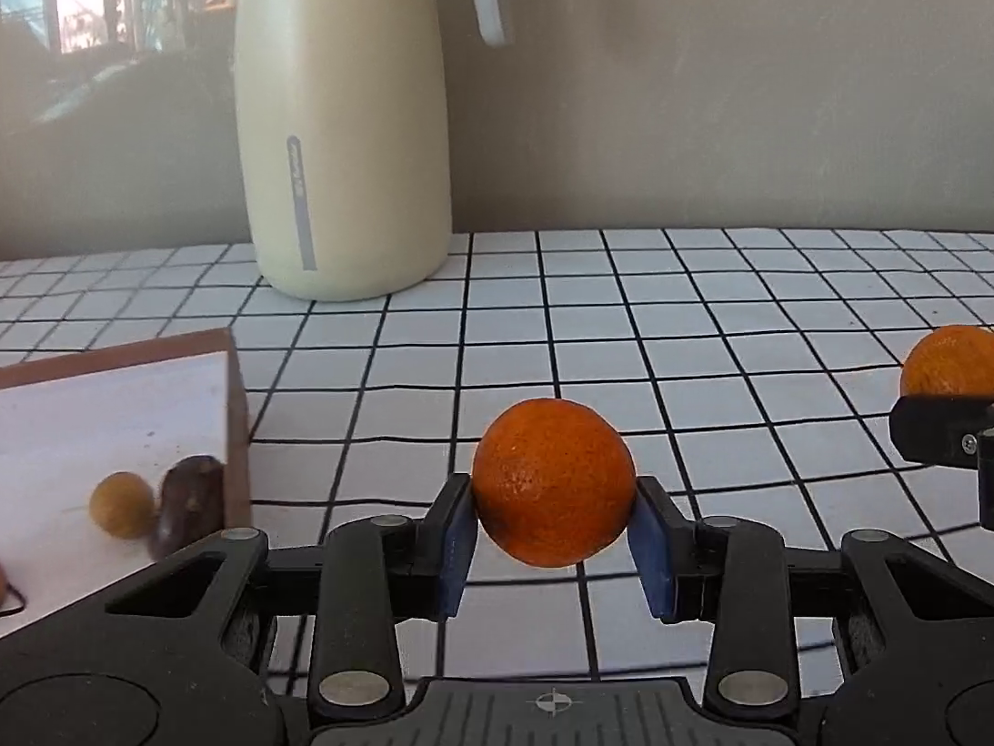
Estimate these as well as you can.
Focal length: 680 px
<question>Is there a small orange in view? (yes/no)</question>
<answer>yes</answer>
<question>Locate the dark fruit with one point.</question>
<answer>column 190, row 497</answer>
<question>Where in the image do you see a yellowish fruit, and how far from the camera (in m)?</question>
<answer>column 121, row 504, 0.22 m</answer>
